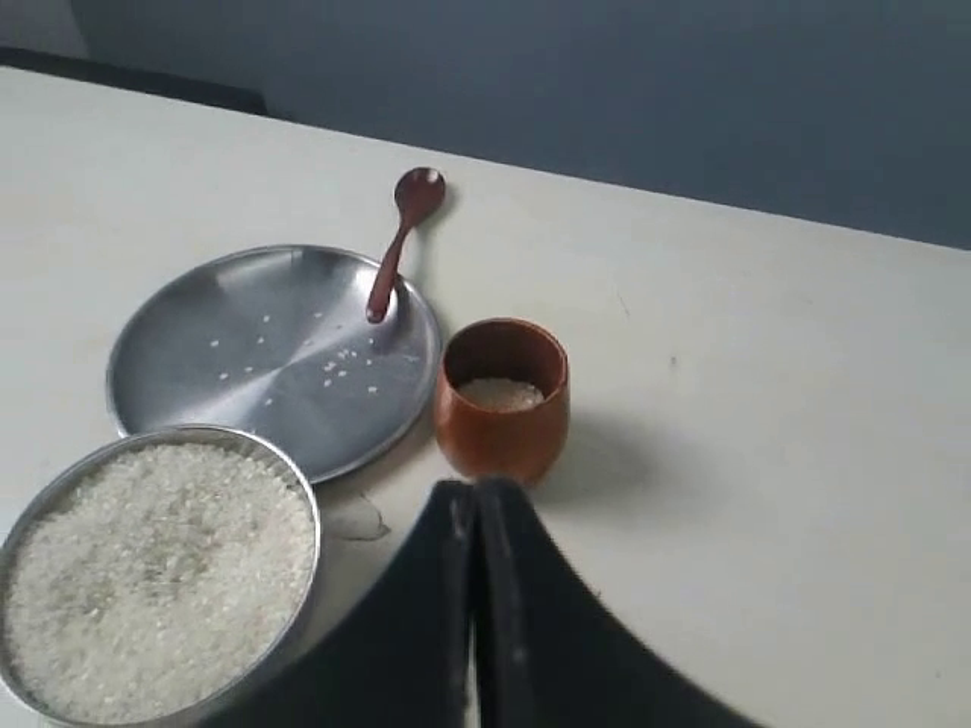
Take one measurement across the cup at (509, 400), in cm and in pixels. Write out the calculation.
Physical span ≈ 6.8 cm
Edges: (438, 393), (569, 406)
Apparent span = sqrt((569 - 438)^2 + (406 - 393)^2) = 132 px
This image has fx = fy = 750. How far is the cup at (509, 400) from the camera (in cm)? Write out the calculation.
Depth = focal length * physical span / apparent span = 750 * 6.8 / 132 = 38.6 cm
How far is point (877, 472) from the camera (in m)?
0.43
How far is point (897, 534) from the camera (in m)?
0.41
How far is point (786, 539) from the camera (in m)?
0.40
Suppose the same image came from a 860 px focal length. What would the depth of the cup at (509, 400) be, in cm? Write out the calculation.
Depth = focal length * physical span / apparent span = 860 * 6.8 / 132 = 44.3 cm
